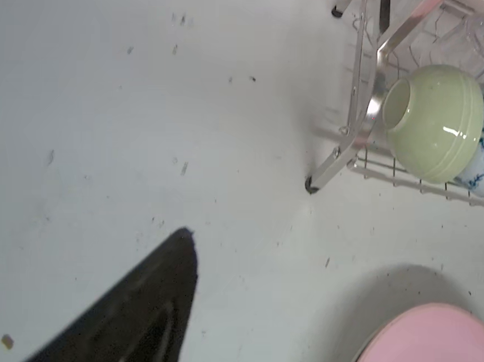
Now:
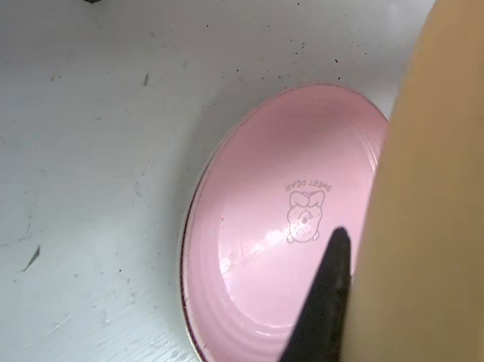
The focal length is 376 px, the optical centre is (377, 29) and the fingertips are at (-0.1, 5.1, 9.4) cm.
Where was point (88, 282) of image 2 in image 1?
out of view
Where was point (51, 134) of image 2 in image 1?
[266, 286]
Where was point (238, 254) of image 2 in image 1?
out of view
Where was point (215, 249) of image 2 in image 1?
out of view
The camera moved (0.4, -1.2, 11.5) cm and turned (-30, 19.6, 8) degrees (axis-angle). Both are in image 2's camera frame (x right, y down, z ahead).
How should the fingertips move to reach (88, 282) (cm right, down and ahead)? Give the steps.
In image 1: out of view, so can't triangulate
Depth: about 22.6 cm
Right of the camera: about -17.4 cm
Down from the camera: about 14.3 cm
Offset = (right, down, depth) - fingertips = (-17.4, 14.3, 22.6) - (-0.1, 5.1, 9.4) = (-17.3, 9.2, 13.2) cm
Between the fingers? no
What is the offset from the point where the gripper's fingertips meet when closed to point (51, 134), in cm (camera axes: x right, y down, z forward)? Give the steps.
In image 1: (266, 286)
Lens distortion: small
Without the rotation = (266, 286) rotated by (30, -19.6, -8) degrees = (167, 94)
Parallax in x = 167 - 51 = 116 px
Pixels from centre = 167 - 377 = -210 px
Depth = (focal length * move right - pixels from centre * move ahead) / parallax = (376 * 0.4 - (-210) * 11.5) / 116 = (150.4 - (-2415)) / 116 = 2565.4 / 116 = 22.1 cm
Right of the camera: about -19.2 cm
Down from the camera: about 5.8 cm
Offset = (right, down, depth) - fingertips = (-19.2, 5.8, 22.1) - (-0.1, 5.1, 9.4) = (-19.1, 0.7, 12.7) cm
Between the fingers? no
